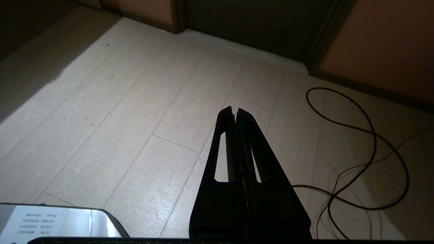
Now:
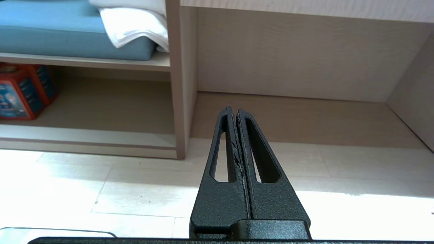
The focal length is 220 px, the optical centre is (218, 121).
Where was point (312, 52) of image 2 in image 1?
out of view
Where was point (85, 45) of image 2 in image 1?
out of view
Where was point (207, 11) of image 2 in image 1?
out of view
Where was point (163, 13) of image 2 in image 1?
out of view
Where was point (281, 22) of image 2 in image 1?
out of view
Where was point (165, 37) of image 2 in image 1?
out of view
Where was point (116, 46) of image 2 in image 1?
out of view
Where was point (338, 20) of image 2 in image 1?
out of view
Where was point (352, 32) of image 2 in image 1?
out of view
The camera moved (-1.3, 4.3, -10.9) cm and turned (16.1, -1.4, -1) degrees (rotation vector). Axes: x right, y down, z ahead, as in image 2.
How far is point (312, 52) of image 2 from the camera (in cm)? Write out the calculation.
In image 1: out of view, so can't triangulate
Depth ~ 113.3 cm
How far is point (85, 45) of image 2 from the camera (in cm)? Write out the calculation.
In image 1: out of view, so can't triangulate
Depth ~ 64.1 cm
